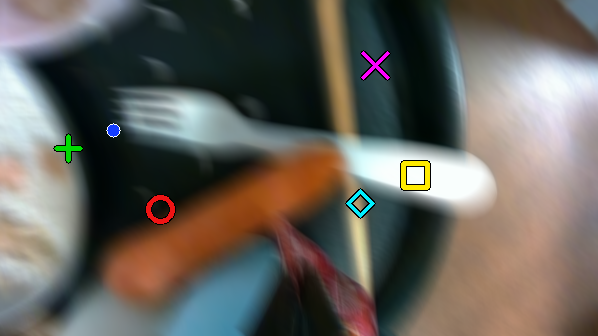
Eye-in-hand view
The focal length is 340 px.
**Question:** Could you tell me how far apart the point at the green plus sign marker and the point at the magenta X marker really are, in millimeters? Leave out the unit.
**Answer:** 155

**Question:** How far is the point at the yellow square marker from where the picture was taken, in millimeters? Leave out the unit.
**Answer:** 136

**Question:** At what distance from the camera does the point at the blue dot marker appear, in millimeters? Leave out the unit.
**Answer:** 167

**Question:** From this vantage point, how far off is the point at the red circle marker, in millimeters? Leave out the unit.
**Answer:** 181

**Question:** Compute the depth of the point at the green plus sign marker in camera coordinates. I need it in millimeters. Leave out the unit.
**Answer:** 170

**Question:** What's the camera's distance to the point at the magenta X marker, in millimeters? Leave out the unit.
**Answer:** 148

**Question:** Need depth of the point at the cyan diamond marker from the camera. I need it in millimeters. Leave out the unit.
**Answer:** 172

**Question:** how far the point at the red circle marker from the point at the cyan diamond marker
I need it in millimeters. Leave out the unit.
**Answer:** 105

